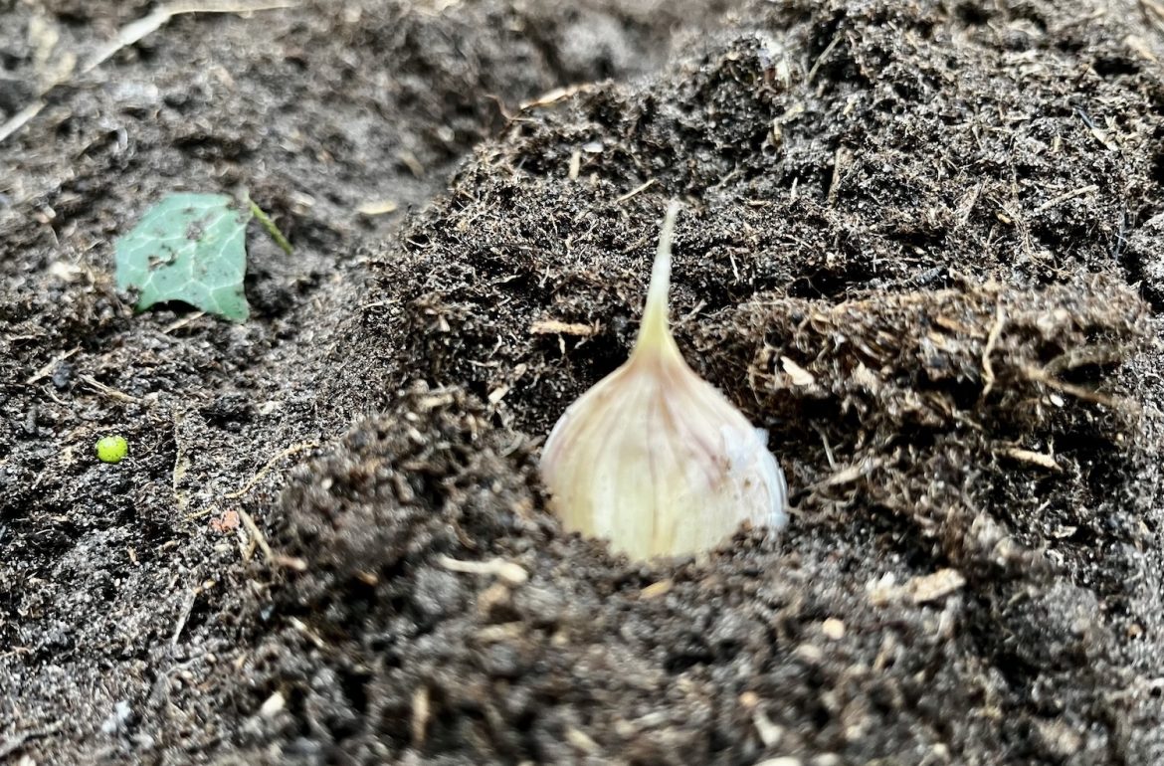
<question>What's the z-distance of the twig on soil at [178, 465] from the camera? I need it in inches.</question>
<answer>about 7.3 in</answer>
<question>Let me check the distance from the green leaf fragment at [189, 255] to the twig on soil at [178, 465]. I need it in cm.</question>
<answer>about 4.7 cm</answer>
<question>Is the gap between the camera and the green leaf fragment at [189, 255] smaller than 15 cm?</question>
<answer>no</answer>
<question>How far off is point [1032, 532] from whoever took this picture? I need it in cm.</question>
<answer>about 16.1 cm</answer>
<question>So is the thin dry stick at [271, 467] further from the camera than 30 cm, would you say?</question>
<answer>no</answer>
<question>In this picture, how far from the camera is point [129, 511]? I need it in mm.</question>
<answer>about 183 mm</answer>
